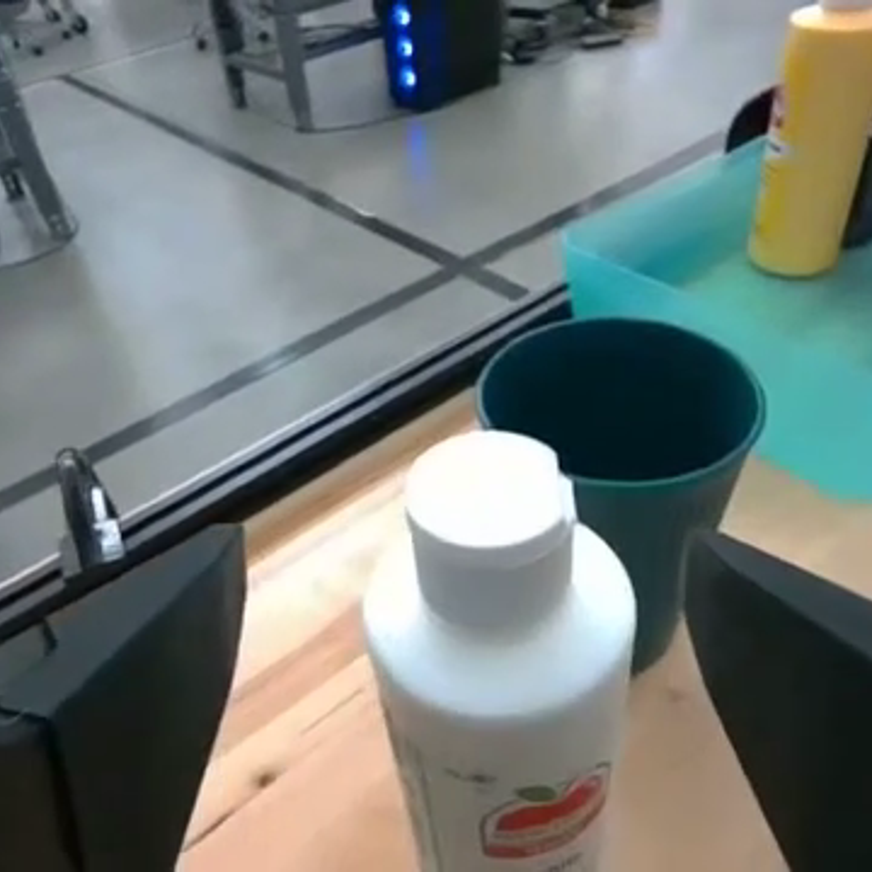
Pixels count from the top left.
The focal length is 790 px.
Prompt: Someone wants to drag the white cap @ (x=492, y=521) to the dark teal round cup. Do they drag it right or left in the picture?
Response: right

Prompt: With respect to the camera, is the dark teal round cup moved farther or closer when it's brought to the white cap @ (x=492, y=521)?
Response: closer

